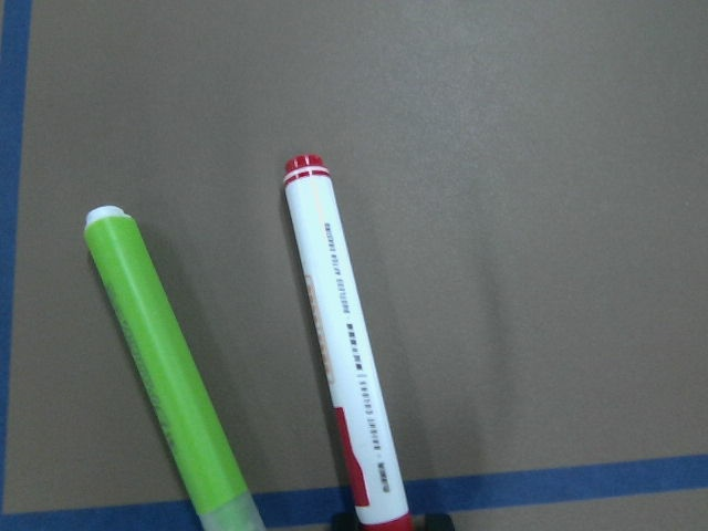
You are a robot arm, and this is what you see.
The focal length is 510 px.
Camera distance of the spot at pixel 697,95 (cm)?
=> 19.1cm
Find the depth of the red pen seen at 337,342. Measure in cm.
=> 15.1cm
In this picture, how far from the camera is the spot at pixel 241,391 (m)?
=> 0.161m
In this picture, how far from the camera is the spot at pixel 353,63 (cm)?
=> 18.9cm
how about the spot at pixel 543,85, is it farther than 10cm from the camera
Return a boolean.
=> true
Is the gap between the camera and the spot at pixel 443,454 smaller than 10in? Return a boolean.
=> true
